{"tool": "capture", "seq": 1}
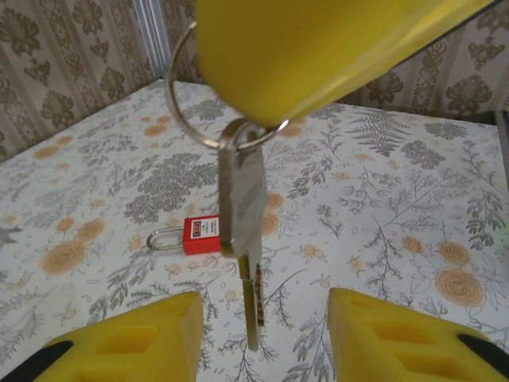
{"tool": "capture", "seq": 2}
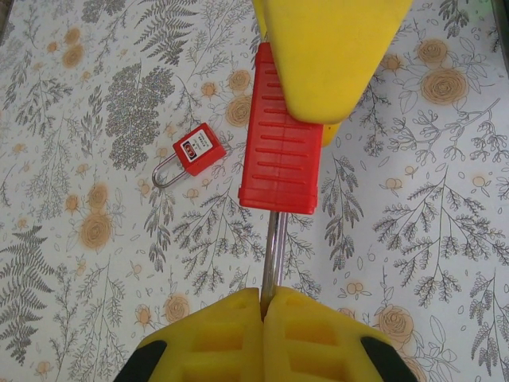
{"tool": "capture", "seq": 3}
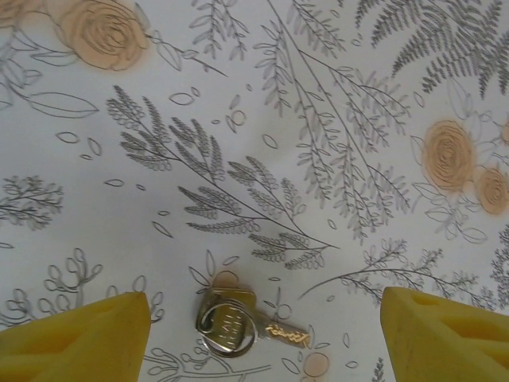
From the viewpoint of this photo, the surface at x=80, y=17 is 0.11 meters away.
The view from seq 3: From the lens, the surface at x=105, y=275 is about 0.11 meters away.
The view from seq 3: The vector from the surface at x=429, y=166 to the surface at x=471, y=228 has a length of 0.05 meters.
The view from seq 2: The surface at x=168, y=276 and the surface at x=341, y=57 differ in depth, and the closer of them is the surface at x=341, y=57.
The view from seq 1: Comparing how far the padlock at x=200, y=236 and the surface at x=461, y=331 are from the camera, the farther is the padlock at x=200, y=236.
